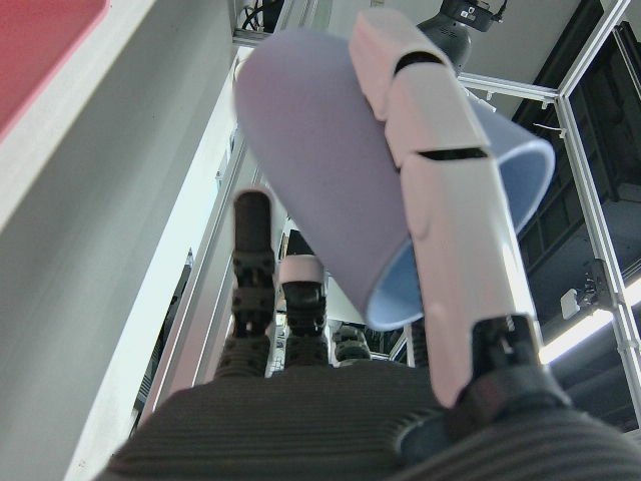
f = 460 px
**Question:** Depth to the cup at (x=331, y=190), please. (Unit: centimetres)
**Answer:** Close to 22.5 centimetres.

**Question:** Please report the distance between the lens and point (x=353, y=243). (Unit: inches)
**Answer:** Depth: 8.5 inches.

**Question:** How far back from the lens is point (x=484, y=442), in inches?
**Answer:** The camera is 3.6 inches from point (x=484, y=442).

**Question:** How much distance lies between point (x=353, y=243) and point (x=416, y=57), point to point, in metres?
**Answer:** Estimated: 0.085 metres.

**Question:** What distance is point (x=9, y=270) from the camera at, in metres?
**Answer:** It's about 0.440 metres away.

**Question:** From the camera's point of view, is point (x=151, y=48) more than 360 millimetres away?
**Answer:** yes

